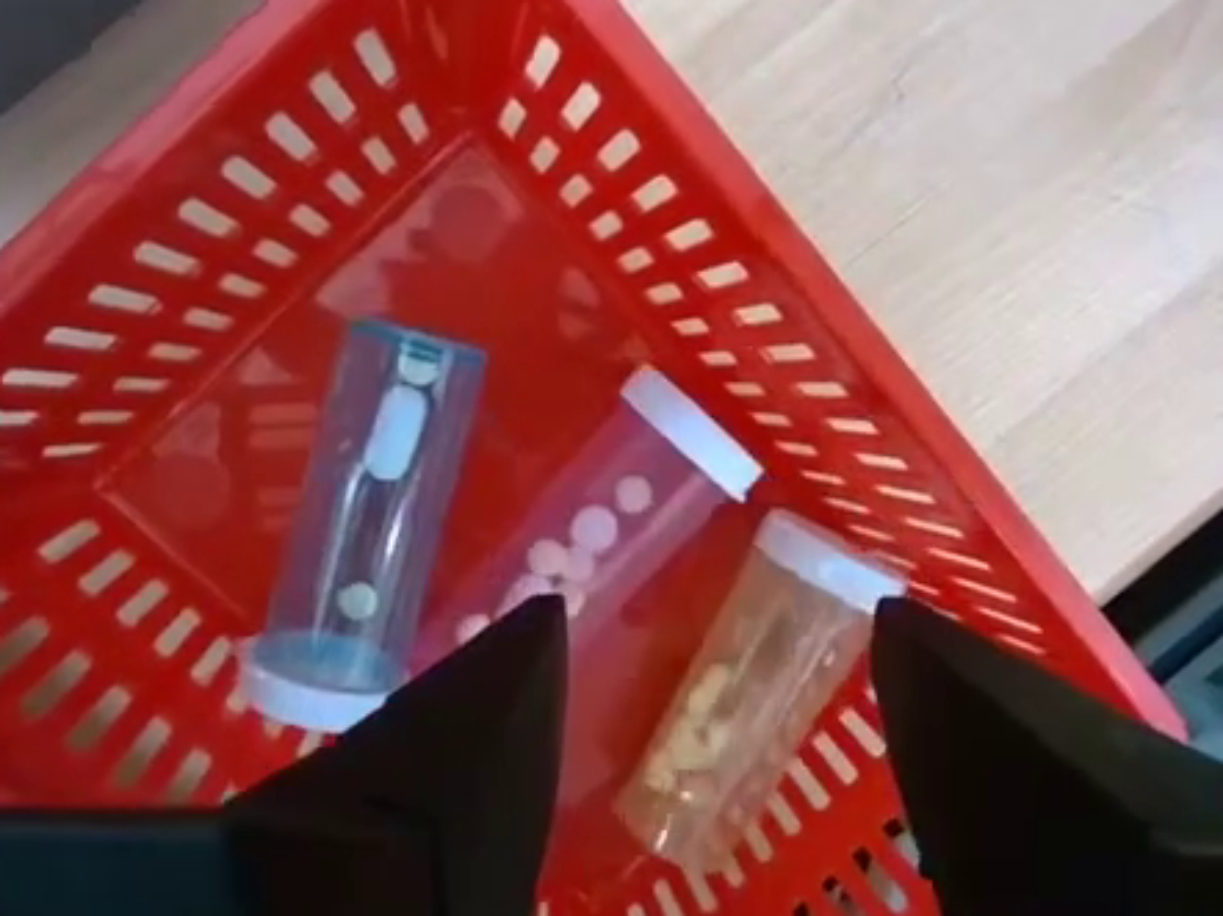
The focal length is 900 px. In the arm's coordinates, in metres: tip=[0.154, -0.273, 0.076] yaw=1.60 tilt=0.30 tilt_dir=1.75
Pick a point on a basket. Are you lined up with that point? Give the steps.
Basket: at (435, 156)
Going straight down, the gripper lands at: (549, 438)
Offset right in the image ≈ -0.021 m
Offset up in the image ≈ 0.060 m
Image right, in the arm's axes = (cos(yaw), sin(yaw)) = (cos(1.60), sin(1.60)) = (-0.029, 1.000)
Image up, in the arm's axes = (-sin(yaw), cos(yaw)) = (-1.000, -0.029)
Move = offset right × image right + offset up × image up = -0.021 × (-0.029, 1.000) + 0.060 × (-1.000, -0.029) = (-0.059, -0.023) m
Target = tip + move = (0.154, -0.273) + (-0.059, -0.023) = (0.095, -0.296) m
Length of the move = √((-0.059)² + (-0.023)²) = 0.063 m
Lined up (within 0.02 m)? 0.063 ≥ 0.02, so no
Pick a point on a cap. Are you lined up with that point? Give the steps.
Cap: at (803, 549)
Going straight down, the gripper lands at: (549, 438)
Offset right in the image ≈ 0.052 m
Offset up in the image ≈ -0.024 m
Image right, in the arm's axes = (cos(yaw), sin(yaw)) = (cos(1.60), sin(1.60)) = (-0.029, 1.000)
Image up, in the arm's axes = (-sin(yaw), cos(yaw)) = (-1.000, -0.029)
Move = offset right × image right + offset up × image up = 0.052 × (-0.029, 1.000) + (-0.024) × (-1.000, -0.029) = (0.022, 0.053) m
Target = tip + move = (0.154, -0.273) + (0.022, 0.053) = (0.176, -0.220) m
Length of the move = √(0.022² + 0.053²) = 0.057 m
Lined up (within 0.02 m)? 0.057 ≥ 0.02, so no
